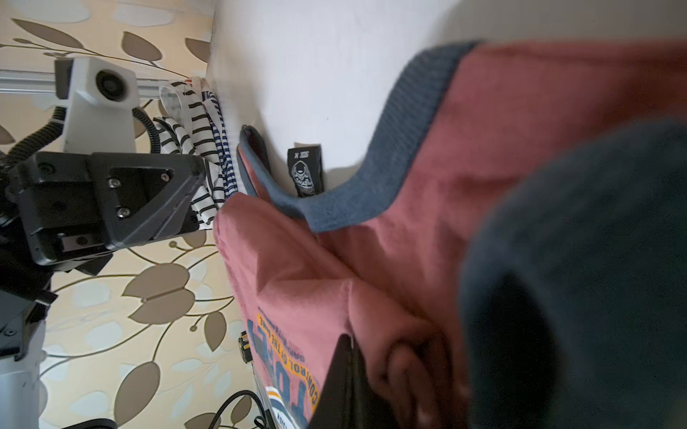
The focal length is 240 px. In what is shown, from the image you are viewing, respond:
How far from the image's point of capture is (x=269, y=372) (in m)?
0.192

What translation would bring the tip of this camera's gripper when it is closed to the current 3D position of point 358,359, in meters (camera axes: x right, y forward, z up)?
(0.003, -0.019, 0.006)

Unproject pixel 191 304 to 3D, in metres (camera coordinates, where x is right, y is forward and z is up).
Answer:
(-0.450, 0.676, -0.251)

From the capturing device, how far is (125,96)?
223mm

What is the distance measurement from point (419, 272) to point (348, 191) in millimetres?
36

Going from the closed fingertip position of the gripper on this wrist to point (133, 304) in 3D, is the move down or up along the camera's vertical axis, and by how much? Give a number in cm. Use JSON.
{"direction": "down", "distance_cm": 17.3}

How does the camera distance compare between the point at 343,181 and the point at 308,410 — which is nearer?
the point at 343,181

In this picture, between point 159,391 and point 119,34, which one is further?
point 159,391

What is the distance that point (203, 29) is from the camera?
14.99 inches

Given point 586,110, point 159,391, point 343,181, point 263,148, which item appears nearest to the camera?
point 586,110

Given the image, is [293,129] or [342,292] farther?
[293,129]

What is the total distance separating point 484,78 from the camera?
45 millimetres

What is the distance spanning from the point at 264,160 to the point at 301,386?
14.9 cm

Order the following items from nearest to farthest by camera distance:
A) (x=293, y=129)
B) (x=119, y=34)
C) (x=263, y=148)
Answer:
(x=293, y=129) → (x=263, y=148) → (x=119, y=34)

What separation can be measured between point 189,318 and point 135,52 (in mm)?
609

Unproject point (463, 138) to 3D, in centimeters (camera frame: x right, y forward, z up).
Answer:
(2.4, 5.1, 1.4)

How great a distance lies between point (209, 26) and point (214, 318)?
2.264 feet

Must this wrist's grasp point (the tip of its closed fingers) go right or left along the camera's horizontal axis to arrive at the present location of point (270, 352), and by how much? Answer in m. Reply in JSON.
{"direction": "left", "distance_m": 0.058}

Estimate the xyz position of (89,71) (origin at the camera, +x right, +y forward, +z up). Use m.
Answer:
(-0.219, 0.200, 0.108)

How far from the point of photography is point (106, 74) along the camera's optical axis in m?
0.211

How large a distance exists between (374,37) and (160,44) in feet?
1.731

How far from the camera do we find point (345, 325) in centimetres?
8.9

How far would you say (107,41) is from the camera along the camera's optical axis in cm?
38.8

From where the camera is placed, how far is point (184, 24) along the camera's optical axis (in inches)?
14.30

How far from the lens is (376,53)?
7.1 centimetres

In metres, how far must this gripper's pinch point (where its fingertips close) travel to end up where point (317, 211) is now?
0.055

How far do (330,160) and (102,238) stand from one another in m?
0.220
